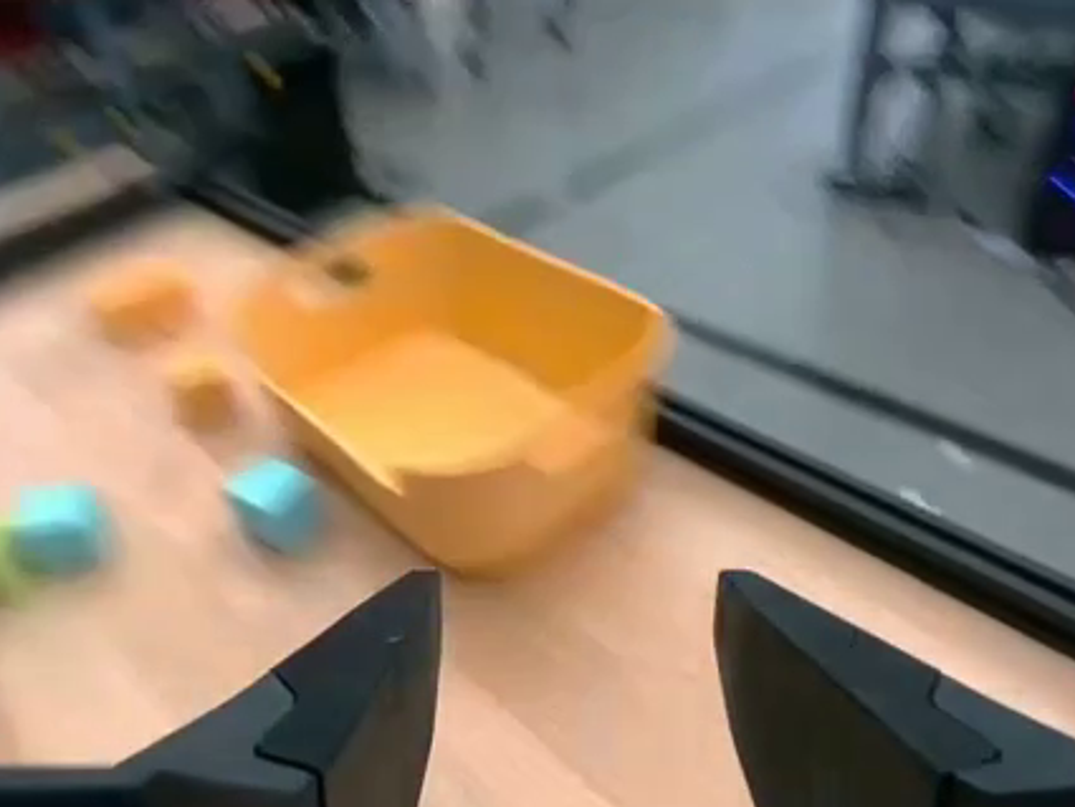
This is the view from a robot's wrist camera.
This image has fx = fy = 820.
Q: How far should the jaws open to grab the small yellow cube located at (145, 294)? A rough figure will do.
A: 6 cm.
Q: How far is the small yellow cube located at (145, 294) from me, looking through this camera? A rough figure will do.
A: 55 cm.
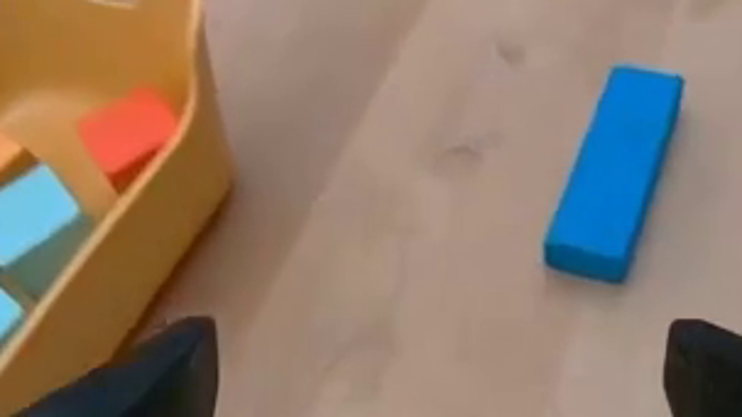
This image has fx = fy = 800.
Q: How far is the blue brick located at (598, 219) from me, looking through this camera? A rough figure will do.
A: 23 cm.
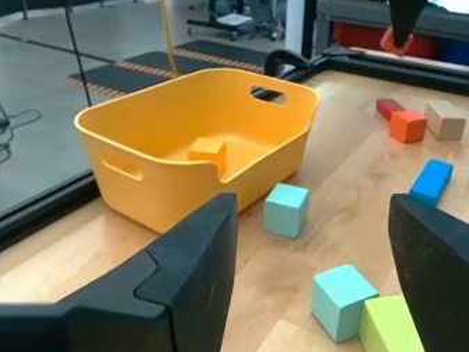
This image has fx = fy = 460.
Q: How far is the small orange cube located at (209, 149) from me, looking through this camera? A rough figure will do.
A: 48 cm.
